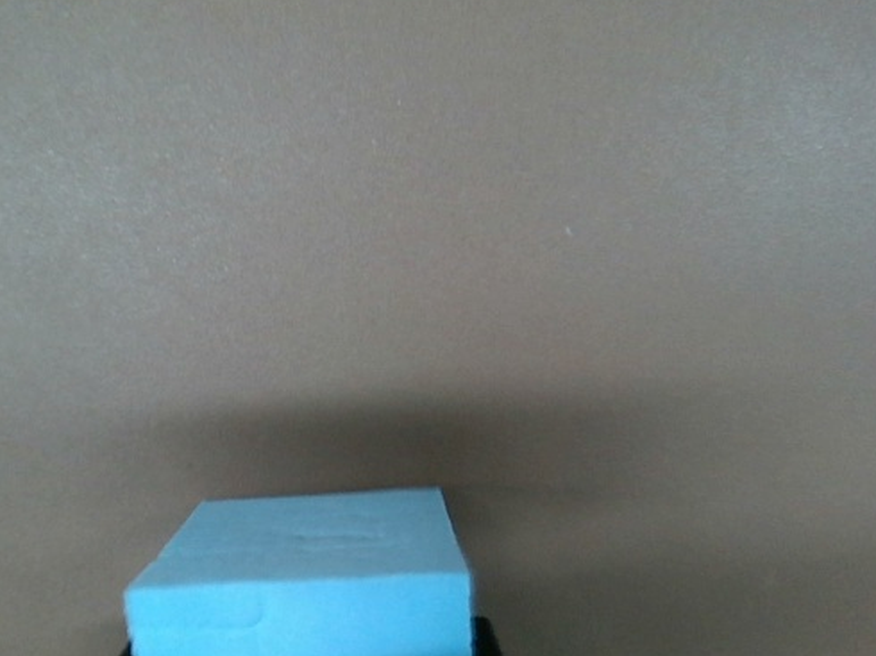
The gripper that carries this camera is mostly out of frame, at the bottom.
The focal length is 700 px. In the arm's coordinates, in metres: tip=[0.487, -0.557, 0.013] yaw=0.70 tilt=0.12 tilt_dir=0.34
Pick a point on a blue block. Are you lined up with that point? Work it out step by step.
Blue block: pixel (301, 628)
Going straight down, the gripper lands at: (319, 646)
Error right in the picture ~ -0.004 m
Error up in the picture ~ 0.026 m
Picture right, in the arm's axes = (cos(yaw), sin(yaw)) = (cos(0.70), sin(0.70)) = (0.765, 0.644)
Picture up, in the arm's axes = (-sin(yaw), cos(yaw)) = (-0.644, 0.765)
Move = error right * picture right + error up * picture up = -0.004 * (0.765, 0.644) + 0.026 * (-0.644, 0.765) = (-0.020, 0.017) m
New position = tip + move = (0.487, -0.557) + (-0.020, 0.017) = (0.467, -0.540) m
Distance to move = sqrt((-0.020)**2 + 0.017**2) = 0.026 m
Lined up (within 0.02 m)? 0.026 >= 0.02, so no
